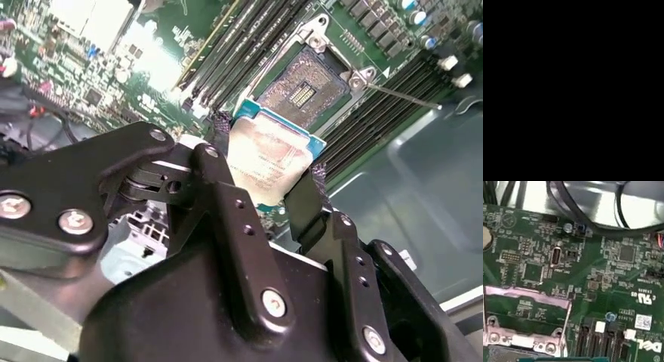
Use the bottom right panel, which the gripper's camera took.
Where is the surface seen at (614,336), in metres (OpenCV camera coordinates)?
(0.032, 0.051, 0.260)

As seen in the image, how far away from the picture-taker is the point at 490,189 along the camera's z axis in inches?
11.00

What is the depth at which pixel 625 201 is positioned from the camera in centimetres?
29.2

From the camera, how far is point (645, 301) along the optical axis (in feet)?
0.896

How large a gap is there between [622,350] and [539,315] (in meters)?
0.071

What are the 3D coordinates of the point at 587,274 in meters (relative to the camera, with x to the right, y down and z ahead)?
(0.011, 0.002, 0.271)

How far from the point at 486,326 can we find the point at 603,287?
0.327 feet

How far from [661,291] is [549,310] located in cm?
9.4

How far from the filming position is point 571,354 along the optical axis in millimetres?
264

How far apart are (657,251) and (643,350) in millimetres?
82

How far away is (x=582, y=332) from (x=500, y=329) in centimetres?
6.5

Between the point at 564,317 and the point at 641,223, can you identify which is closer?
the point at 564,317

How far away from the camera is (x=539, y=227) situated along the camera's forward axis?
27.1 centimetres

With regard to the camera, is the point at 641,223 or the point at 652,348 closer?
the point at 652,348

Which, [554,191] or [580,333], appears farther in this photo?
[554,191]

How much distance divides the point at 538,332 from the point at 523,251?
2.67 inches

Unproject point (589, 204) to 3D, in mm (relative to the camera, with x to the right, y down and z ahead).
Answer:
(14, -59, 289)

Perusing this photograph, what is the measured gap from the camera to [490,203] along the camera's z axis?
0.918 feet

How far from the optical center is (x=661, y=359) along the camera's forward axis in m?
0.271

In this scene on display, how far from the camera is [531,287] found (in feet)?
0.874

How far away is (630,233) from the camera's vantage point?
26.8cm
